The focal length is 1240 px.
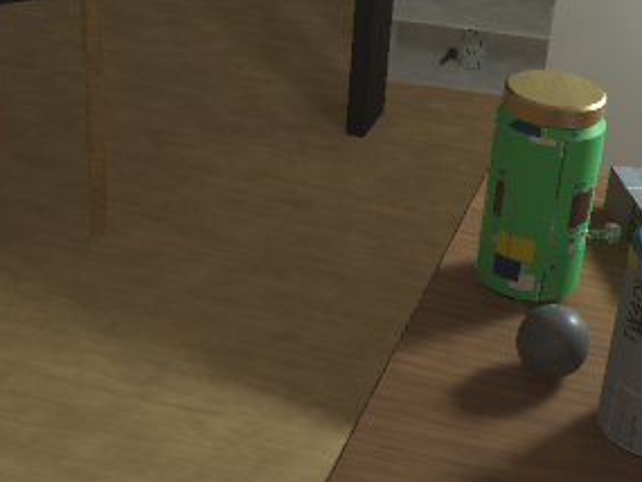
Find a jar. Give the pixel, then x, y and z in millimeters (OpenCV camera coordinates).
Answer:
(541,185), at (136, -34, 750)

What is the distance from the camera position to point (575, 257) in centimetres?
78.7

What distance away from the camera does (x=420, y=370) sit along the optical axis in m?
0.727

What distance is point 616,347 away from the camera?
0.651 meters

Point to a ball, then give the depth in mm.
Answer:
(553, 341), 698 mm

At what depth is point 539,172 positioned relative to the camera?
0.747 m
